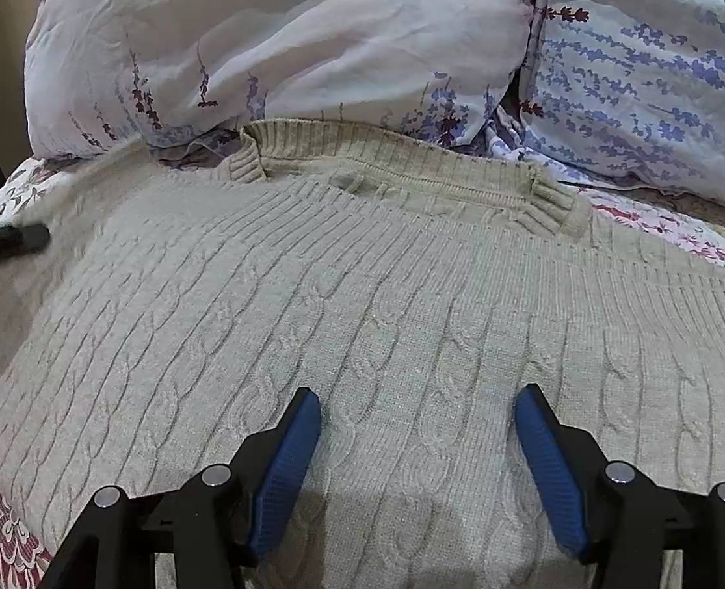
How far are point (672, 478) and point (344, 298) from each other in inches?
4.88

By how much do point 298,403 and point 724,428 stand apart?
13.5 cm

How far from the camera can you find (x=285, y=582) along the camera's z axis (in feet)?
0.26

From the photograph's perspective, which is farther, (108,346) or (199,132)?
(199,132)

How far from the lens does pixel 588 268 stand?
152 millimetres

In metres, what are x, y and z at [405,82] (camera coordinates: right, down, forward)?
(0.019, -0.111, 0.188)

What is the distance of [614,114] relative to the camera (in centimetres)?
17.4

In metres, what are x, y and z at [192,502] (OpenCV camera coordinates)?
(-0.034, 0.040, 0.066)

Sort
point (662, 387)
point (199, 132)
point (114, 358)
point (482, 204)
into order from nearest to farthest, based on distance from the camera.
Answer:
point (662, 387), point (114, 358), point (482, 204), point (199, 132)

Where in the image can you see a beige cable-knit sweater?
[393,288]

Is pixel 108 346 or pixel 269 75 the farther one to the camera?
pixel 269 75

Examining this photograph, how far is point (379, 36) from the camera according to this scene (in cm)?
17.8

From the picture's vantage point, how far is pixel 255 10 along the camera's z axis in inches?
7.07

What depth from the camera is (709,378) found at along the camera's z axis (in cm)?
9.9

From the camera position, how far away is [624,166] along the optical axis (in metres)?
0.19

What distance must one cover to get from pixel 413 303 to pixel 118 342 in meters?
0.11

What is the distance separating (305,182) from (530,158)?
133 mm

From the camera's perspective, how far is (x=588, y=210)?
0.568ft
